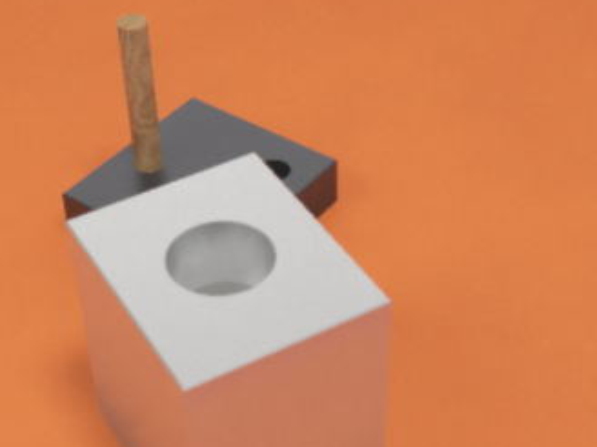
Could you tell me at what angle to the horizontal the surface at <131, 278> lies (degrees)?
0°.
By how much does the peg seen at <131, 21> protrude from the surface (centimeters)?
5.7 centimetres.
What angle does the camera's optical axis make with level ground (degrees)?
41°.
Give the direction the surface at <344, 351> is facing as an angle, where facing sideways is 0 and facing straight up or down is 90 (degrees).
0°.
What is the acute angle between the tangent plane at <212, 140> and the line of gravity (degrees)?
90°.
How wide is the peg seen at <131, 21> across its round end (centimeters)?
1.0 centimetres.
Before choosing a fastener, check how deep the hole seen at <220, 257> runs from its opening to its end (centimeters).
2.2 centimetres.
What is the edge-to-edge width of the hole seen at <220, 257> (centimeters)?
2.9 centimetres.
